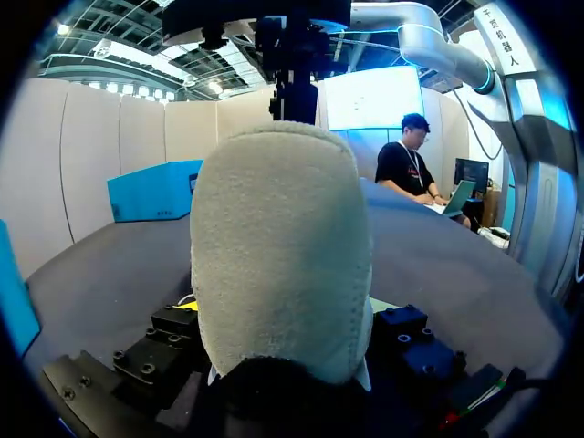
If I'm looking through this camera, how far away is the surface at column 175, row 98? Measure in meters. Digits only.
3.975
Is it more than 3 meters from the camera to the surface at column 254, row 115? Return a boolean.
false
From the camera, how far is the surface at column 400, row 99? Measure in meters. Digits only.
1.279
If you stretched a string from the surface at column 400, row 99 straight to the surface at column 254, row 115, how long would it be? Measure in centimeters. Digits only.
182.4
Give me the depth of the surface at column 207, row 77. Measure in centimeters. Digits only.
392.6
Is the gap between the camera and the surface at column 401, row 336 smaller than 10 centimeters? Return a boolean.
true
